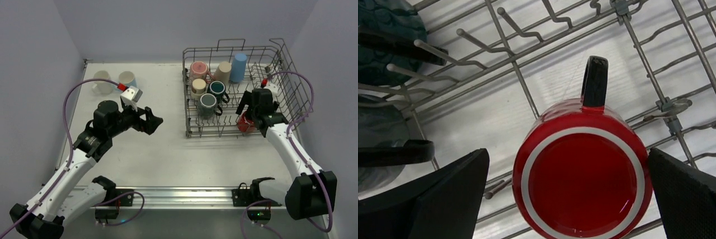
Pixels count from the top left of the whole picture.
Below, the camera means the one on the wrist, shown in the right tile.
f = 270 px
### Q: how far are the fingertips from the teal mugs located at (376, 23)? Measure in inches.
Looks like 6.5 in.

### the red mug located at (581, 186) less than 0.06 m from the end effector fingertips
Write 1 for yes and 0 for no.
1

